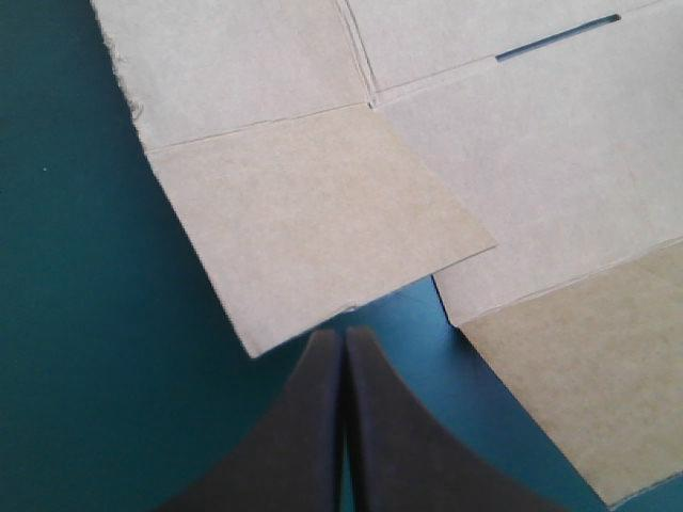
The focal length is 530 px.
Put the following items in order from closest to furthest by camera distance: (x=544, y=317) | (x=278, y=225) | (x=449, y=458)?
(x=449, y=458), (x=278, y=225), (x=544, y=317)

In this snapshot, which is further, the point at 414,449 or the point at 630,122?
the point at 630,122

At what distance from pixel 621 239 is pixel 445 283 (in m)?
0.080

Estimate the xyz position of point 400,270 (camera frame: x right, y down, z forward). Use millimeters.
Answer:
(21, 13, 173)

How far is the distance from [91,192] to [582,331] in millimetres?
210

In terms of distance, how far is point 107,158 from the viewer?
22.8 cm

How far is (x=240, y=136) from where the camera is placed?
20.6cm

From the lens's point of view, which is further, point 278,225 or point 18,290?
point 18,290

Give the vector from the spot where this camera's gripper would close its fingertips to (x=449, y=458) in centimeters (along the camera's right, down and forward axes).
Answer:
(1.3, -0.2, -5.1)

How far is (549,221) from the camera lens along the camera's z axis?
23.3 centimetres

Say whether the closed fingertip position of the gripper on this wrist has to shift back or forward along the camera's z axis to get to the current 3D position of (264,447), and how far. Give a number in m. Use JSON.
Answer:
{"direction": "back", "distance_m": 0.047}

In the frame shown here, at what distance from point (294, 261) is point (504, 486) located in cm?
11.5

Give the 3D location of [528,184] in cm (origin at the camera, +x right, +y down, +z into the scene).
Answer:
(8.4, -2.0, 23.4)

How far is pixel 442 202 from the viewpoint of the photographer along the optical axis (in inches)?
7.78

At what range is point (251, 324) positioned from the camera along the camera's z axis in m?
0.154

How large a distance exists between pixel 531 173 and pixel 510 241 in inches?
1.25

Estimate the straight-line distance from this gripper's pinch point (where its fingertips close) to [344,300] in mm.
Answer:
44

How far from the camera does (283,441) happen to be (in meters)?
0.075

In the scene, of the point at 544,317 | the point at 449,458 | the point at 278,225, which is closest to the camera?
the point at 449,458

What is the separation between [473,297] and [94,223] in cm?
16.6

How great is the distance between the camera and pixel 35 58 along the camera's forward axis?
228 millimetres

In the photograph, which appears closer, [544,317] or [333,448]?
[333,448]

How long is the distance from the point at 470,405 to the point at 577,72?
15.5cm

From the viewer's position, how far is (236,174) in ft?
0.631

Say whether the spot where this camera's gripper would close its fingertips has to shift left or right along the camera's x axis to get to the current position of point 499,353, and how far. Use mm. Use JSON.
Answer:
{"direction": "right", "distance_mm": 65}

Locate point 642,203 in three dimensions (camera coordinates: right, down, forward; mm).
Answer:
(135, -12, 235)

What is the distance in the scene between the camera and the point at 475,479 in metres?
0.063
